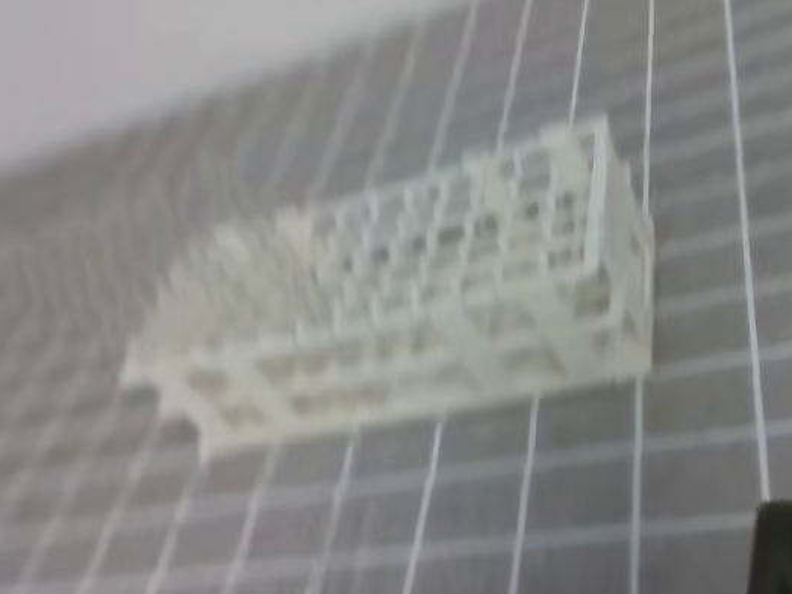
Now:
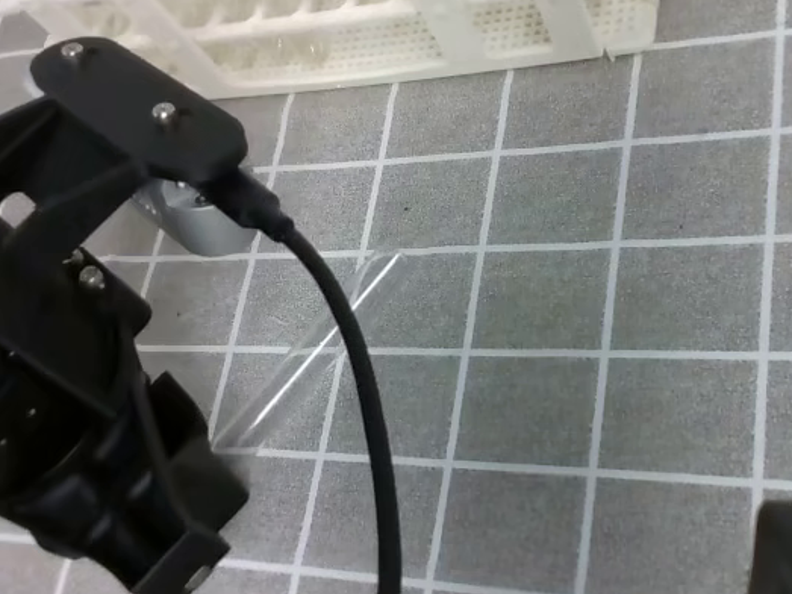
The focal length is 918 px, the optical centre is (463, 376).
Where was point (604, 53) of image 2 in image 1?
[613, 380]
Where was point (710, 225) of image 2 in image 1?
[716, 511]
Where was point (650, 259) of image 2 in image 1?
[667, 544]
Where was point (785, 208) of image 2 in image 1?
[777, 493]
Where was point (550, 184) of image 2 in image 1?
[575, 486]
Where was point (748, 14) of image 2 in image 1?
[728, 344]
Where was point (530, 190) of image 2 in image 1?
[559, 492]
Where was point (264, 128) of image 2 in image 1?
[333, 456]
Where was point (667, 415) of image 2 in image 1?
out of view
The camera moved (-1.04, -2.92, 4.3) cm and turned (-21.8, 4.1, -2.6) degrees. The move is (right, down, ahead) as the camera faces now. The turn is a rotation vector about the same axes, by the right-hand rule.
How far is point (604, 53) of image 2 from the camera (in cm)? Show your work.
In image 1: (613, 380)
Lens distortion: small
With the camera's turn undone = (613, 380) rotated by (21.8, -4.1, 2.6) degrees = (562, 21)
Parallax in x = 562 − 604 = -42 px
Pixels from centre = 562 − 463 = 99 px
Depth = (focal length × move right − pixels from centre × move ahead) / parallax = (918 × (-1.04) − 99 × 4.3) / (-42) = (-954.72 − 425.7) / (-42) = -1380.42 / (-42) = 32.9 cm
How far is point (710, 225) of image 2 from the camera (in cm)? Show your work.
In image 1: (716, 511)
Lens distortion: small
With the camera's turn undone = (716, 511) rotated by (21.8, -4.1, 2.6) degrees = (651, 167)
Parallax in x = 651 − 710 = -59 px
Pixels from centre = 651 − 463 = 188 px
Depth = (focal length × move right − pixels from centre × move ahead) / parallax = (918 × (-1.04) − 188 × 4.3) / (-59) = (-954.72 − 808.4) / (-59) = -1763.12 / (-59) = 29.9 cm
